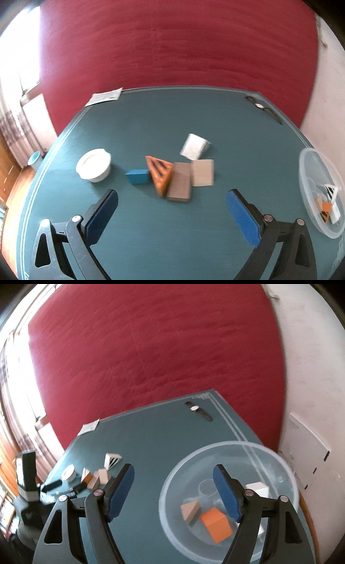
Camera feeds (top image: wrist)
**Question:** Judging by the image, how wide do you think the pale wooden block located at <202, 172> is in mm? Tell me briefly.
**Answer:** Somewhere near 34 mm.

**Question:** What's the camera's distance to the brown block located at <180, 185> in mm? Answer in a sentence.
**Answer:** The camera is 173 mm from the brown block located at <180, 185>.

